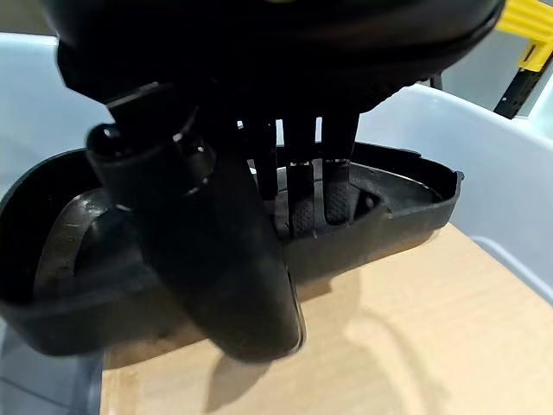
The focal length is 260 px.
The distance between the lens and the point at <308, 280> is 13.4cm.
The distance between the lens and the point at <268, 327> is 8.1cm.
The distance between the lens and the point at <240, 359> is 8.8cm.
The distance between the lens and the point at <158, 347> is 12.0cm.
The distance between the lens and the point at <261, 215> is 7.1cm.
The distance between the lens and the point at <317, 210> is 14.0cm.
